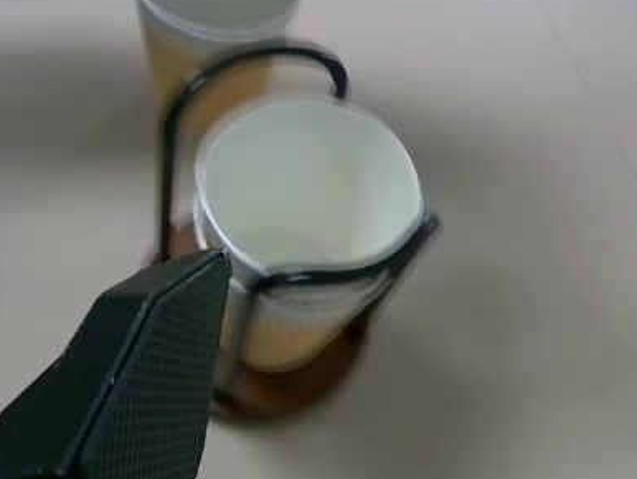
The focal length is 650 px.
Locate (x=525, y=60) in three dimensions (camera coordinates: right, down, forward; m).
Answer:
(0.143, -0.123, 0.430)

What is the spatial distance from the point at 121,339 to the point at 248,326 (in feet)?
0.47

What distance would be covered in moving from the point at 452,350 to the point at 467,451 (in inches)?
1.82

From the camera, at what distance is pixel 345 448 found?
282 millimetres

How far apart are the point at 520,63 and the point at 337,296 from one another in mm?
296

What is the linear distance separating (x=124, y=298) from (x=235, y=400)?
0.20 meters

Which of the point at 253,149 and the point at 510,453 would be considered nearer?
the point at 253,149

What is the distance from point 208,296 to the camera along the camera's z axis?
95 mm

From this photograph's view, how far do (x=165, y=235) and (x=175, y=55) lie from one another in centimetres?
9.2

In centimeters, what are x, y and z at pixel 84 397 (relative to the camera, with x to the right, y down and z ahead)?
(-2.2, 1.5, 6.6)

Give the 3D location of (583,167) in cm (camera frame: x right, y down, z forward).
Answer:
(16.7, -4.5, 39.4)

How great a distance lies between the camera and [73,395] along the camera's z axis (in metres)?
0.07

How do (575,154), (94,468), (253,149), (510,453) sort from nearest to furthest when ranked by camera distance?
(94,468), (253,149), (510,453), (575,154)

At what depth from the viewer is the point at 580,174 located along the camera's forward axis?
0.39 m

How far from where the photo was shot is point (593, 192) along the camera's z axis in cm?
38.5

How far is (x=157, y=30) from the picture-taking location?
0.966ft

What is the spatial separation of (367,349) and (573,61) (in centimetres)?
27.4

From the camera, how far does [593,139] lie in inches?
16.05

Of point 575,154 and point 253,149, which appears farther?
point 575,154

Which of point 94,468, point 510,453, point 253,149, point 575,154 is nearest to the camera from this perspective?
point 94,468

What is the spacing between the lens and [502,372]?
1.024ft

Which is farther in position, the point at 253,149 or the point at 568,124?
the point at 568,124

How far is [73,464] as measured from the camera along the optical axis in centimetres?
6.0
